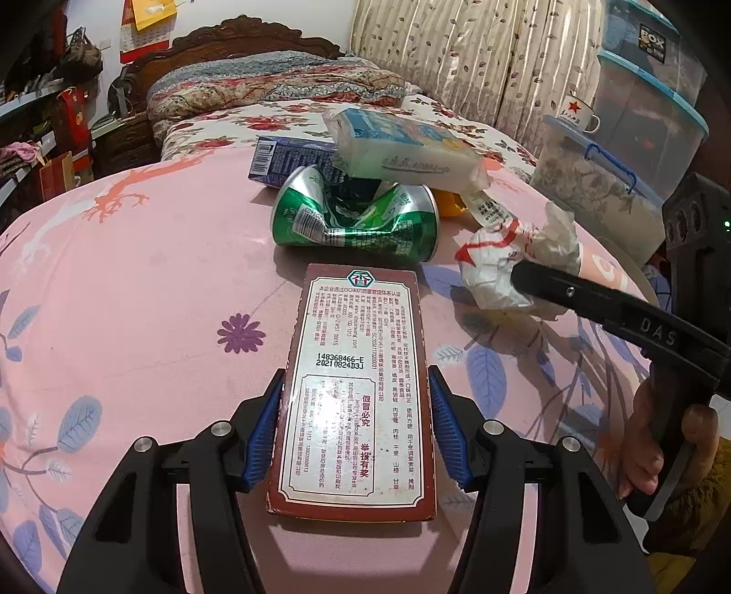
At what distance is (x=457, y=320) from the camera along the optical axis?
0.177m

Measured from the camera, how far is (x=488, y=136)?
40.49 inches

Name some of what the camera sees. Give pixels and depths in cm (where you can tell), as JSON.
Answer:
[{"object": "pink floral worktop", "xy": [136, 283], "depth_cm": 15.2}, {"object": "carved dark wood headboard", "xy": [238, 39]}]

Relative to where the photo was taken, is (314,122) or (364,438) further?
(314,122)

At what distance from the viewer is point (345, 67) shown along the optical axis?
4.283 feet

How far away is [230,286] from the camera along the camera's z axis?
0.164 metres

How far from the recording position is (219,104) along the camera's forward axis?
0.866m

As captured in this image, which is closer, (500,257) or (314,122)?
(500,257)

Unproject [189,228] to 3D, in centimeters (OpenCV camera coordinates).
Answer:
(-14.2, -6.7, 19.9)

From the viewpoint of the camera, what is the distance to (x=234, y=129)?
2.179 ft

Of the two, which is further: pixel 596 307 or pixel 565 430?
pixel 565 430

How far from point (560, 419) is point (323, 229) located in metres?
0.189

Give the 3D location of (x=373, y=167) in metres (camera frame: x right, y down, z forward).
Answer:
(0.009, -0.090, 0.163)

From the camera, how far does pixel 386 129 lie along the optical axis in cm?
16.3

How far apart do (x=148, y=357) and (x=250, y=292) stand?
2.93 inches

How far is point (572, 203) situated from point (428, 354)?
0.712 meters

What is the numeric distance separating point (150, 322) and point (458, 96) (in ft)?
5.954

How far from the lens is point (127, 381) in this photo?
0.358 feet
